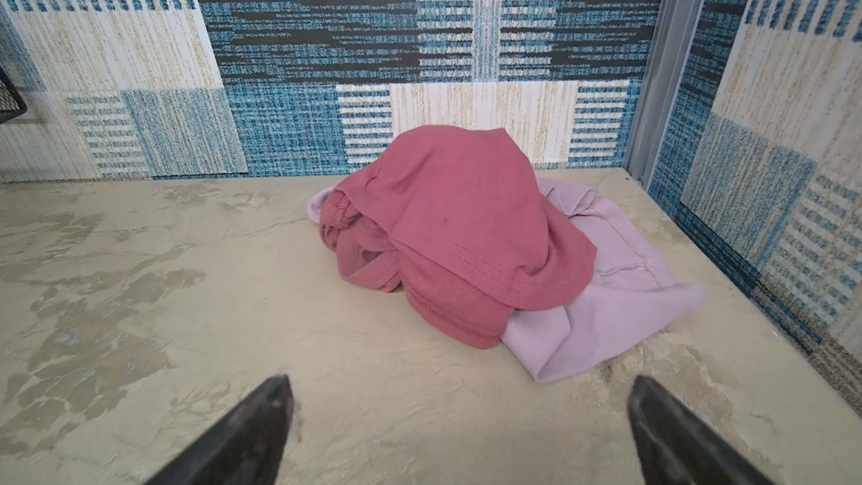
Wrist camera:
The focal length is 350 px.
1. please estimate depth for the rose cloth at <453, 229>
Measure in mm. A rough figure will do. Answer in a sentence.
The distance from the camera to the rose cloth at <453, 229> is 240 mm.
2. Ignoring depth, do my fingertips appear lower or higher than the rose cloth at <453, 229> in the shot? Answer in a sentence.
The fingertips are lower in the shot.
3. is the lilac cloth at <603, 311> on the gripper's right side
Yes
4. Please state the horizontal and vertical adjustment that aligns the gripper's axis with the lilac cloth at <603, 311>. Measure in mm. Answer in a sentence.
The gripper should go 107 mm to the right and 94 mm down.
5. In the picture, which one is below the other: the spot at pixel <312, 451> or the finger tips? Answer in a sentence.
The spot at pixel <312, 451> appears below the finger tips in the picture.
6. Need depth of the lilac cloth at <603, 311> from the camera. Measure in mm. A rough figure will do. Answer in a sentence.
The lilac cloth at <603, 311> has a depth from the camera of 256 mm.
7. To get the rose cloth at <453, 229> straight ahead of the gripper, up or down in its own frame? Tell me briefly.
It's down in the gripper's frame.
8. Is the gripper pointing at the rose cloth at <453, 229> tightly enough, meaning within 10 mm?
No
